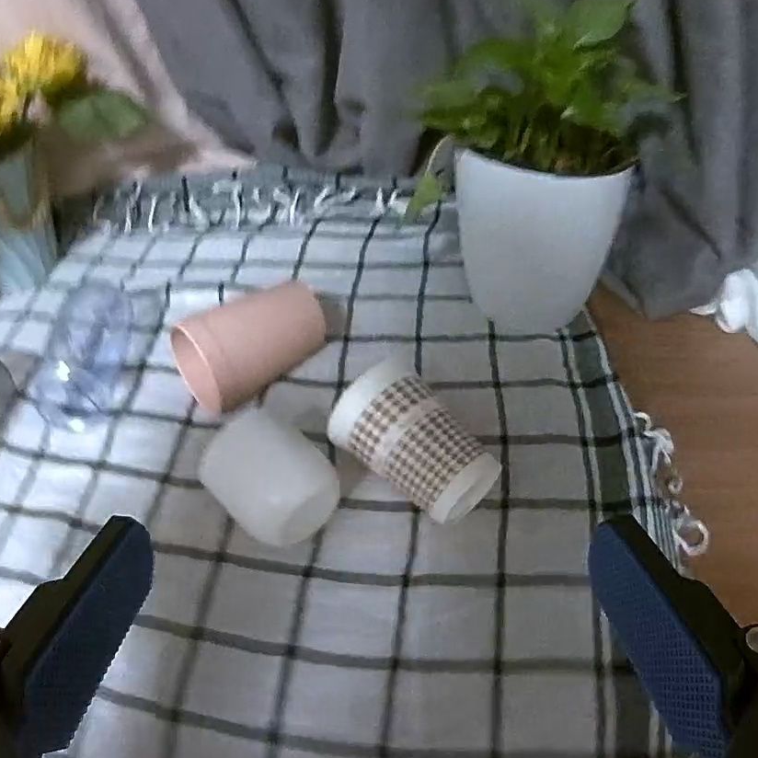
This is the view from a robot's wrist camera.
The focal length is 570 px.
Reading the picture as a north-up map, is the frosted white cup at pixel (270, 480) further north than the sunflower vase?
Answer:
No.
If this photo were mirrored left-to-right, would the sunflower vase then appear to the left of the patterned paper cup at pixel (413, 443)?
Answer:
No.
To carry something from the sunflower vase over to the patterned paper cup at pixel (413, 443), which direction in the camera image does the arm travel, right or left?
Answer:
Right.
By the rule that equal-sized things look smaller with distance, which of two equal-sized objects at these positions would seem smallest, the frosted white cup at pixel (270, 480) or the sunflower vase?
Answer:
The sunflower vase.
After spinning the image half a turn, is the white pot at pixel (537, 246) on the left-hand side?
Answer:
Yes.
